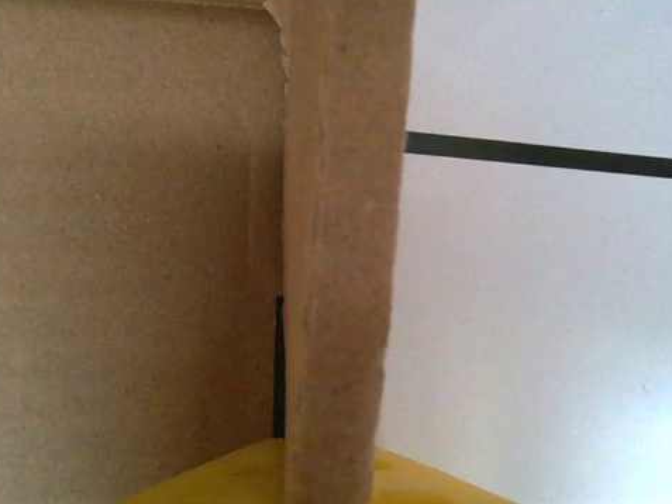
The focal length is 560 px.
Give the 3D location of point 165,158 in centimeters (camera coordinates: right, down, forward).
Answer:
(-2.7, -1.5, 8.7)

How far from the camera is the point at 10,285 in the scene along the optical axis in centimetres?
8.2

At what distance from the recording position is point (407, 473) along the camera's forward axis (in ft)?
0.249

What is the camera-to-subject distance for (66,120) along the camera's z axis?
8.4cm

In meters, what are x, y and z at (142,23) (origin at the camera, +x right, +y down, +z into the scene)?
(-0.030, -0.036, 0.085)

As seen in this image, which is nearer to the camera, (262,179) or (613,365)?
(262,179)

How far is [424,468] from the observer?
78mm

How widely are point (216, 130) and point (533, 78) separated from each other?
62 millimetres

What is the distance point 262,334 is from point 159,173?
0.101ft

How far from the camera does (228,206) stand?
9.0cm

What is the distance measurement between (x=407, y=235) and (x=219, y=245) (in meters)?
0.035

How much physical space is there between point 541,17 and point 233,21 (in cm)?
6.1

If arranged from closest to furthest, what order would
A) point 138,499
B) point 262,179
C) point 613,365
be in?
point 138,499, point 262,179, point 613,365

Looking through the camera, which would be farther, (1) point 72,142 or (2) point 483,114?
(2) point 483,114

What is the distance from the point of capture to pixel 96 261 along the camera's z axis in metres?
0.085

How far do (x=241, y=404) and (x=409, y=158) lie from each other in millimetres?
53

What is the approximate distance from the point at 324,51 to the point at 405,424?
0.074 metres

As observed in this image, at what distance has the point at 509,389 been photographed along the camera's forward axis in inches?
4.22

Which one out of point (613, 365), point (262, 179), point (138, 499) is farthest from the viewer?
point (613, 365)

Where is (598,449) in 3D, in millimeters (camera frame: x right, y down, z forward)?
(51, 39, 112)

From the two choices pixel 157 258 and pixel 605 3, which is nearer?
pixel 157 258

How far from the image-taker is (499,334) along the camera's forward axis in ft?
0.351

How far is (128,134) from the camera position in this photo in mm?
86
